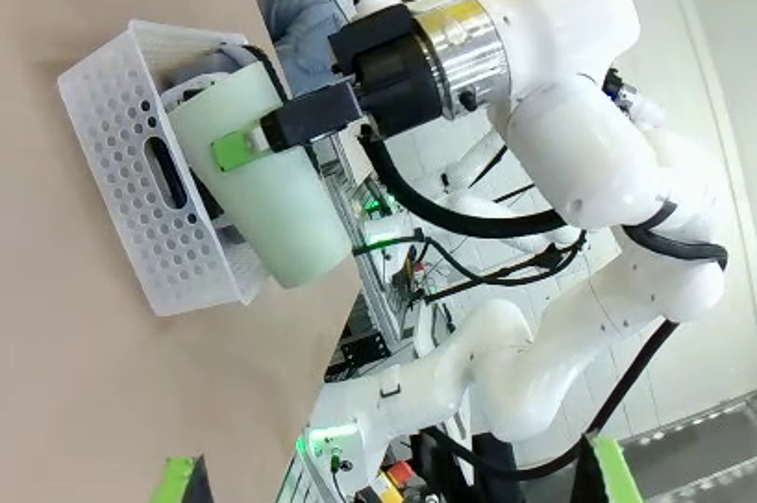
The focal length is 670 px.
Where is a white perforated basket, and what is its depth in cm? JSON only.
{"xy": [187, 267], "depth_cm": 46.0}
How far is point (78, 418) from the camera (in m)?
0.36
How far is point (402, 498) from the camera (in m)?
1.16
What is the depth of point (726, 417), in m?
3.85
